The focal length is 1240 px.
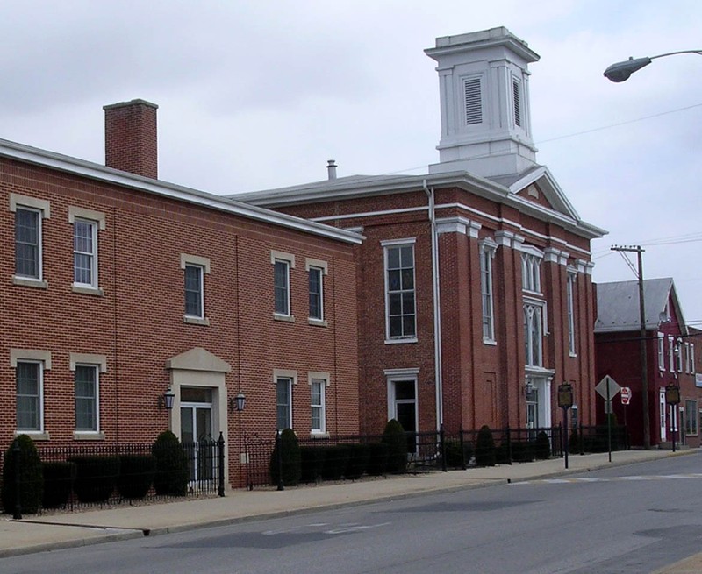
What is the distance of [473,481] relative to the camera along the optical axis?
108 ft

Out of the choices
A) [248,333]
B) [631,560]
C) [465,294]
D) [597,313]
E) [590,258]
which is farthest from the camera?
[597,313]

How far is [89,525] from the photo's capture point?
21.5 metres

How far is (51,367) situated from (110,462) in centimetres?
244

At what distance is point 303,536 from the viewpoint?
61.6 ft

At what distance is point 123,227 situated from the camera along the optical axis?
2948 cm

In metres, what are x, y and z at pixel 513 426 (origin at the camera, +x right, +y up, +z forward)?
(6.19, -5.30, 47.31)

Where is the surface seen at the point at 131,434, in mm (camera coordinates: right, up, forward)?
(-5115, -3430, 28969)

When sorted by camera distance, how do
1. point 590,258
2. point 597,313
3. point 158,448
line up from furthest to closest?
point 597,313 > point 590,258 > point 158,448

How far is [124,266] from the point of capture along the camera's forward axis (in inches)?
1157

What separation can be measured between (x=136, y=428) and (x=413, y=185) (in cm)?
1846

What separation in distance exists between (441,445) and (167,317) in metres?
10.8

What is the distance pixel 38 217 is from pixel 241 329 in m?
8.02

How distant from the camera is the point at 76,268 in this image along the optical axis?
28.2m

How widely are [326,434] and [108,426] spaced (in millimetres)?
10156

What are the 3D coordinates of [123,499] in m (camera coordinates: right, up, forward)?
(-4.99, -4.66, 27.30)

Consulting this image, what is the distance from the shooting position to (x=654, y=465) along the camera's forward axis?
136ft

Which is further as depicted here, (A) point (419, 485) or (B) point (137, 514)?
(A) point (419, 485)

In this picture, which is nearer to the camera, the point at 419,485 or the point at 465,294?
the point at 419,485

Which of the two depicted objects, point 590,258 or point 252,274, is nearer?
point 252,274

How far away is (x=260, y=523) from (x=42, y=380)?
692 centimetres

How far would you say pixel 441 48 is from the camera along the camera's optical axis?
5241cm

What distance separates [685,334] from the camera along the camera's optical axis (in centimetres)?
7419
